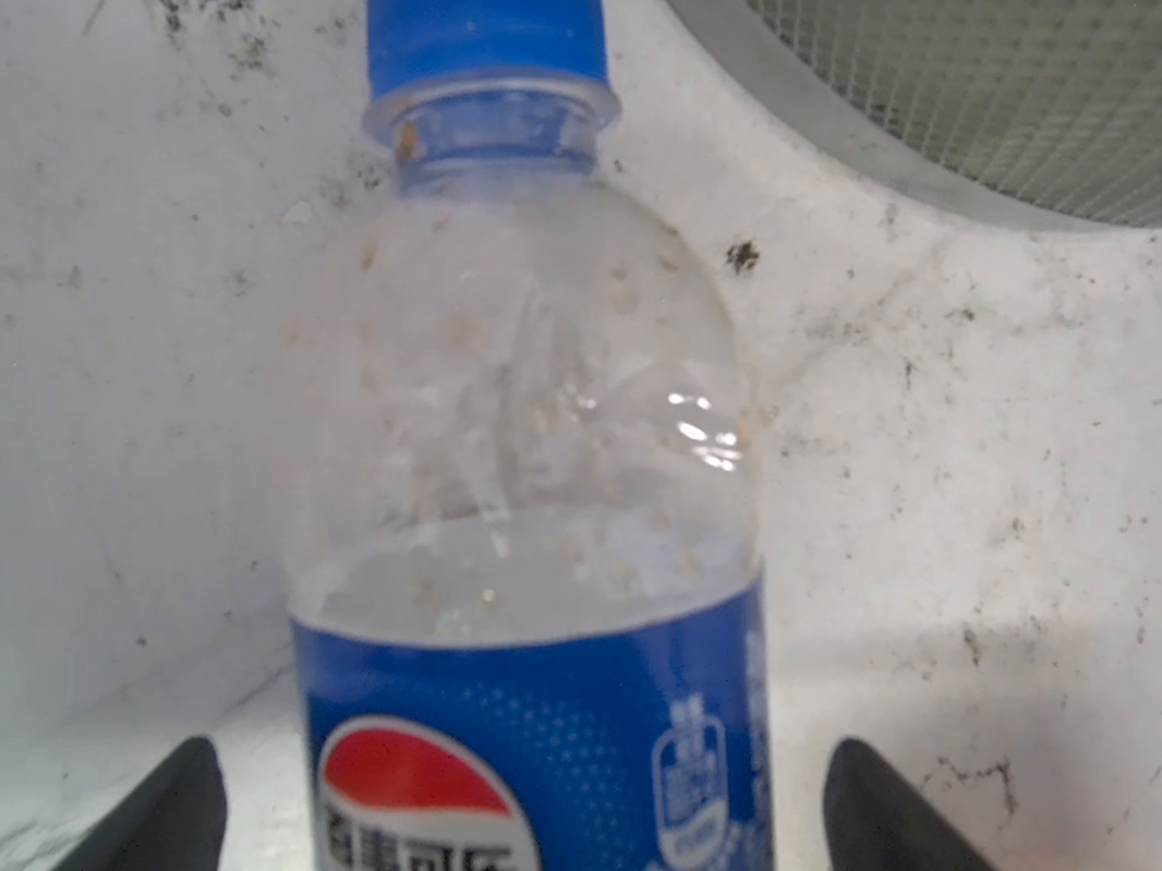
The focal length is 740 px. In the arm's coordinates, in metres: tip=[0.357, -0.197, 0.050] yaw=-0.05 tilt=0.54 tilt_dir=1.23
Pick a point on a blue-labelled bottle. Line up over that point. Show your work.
Blue-labelled bottle: at (540, 714)
Going straight down, the gripper lands at: (524, 792)
Gap right in the image: about -0.003 m
Gap up in the image: about 0.019 m
Image right, in the arm's axes = (cos(yaw), sin(yaw)) = (cos(-0.05), sin(-0.05)) = (0.999, -0.050)
Image up, in the arm's axes = (-sin(yaw), cos(yaw)) = (0.050, 0.999)
Move = gap right * image right + gap up * image up = -0.003 * (0.999, -0.050) + 0.019 * (0.050, 0.999) = (-0.002, 0.019) m
Goal = tip + move = (0.357, -0.197) + (-0.002, 0.019) = (0.355, -0.178) m
Length of the move = sqrt((-0.002)^2 + 0.019^2) = 0.019 m
Lined up to begin with (within 0.02 m)? 0.019 < 0.02, so yes
